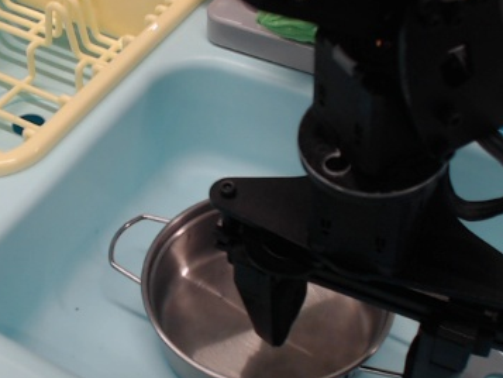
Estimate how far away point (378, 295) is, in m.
0.271
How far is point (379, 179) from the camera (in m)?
0.214
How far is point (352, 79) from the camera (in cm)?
20.0
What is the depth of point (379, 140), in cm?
20.4
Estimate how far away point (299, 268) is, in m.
0.281
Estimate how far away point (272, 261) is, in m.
0.280
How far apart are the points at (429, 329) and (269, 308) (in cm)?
5.4
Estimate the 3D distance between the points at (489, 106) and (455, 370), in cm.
9.9
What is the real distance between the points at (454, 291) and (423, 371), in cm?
4.1
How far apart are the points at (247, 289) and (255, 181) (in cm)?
3.7
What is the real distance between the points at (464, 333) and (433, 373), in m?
0.025
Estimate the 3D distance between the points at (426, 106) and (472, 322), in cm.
9.4
